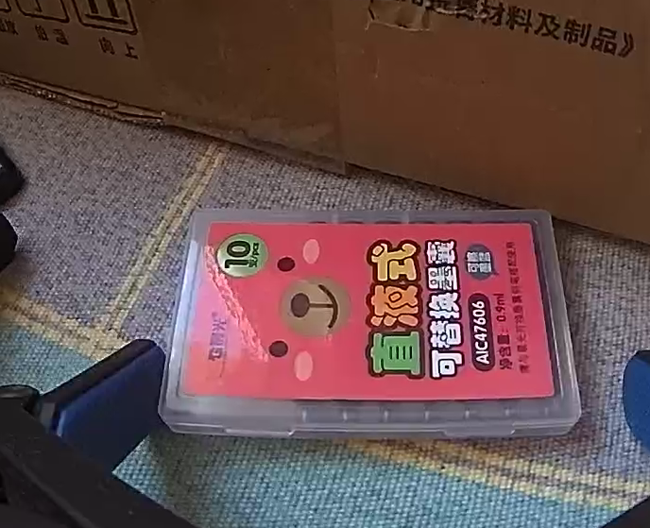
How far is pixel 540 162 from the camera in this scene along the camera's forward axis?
15.4 cm

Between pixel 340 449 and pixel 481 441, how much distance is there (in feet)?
0.099

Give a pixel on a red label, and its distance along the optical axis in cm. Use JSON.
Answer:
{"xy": [370, 322], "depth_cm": 15.2}

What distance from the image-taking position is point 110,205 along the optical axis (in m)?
0.188

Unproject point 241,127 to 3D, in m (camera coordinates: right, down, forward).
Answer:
(-0.023, -0.036, 0.186)

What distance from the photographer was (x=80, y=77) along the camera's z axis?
19.7 centimetres

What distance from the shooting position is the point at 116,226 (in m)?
0.184

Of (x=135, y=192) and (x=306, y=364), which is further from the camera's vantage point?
(x=135, y=192)

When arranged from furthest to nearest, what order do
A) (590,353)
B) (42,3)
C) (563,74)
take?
(42,3) → (590,353) → (563,74)

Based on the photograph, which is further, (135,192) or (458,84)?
(135,192)

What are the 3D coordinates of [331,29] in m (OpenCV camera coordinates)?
(0.001, -0.050, 0.146)

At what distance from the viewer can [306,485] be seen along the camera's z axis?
143 millimetres

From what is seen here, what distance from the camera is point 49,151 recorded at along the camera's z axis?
0.199 metres

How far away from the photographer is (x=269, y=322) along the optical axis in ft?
0.503

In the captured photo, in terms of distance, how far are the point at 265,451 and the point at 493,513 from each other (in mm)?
50

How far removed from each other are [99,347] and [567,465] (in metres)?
0.111

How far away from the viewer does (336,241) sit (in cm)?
16.4
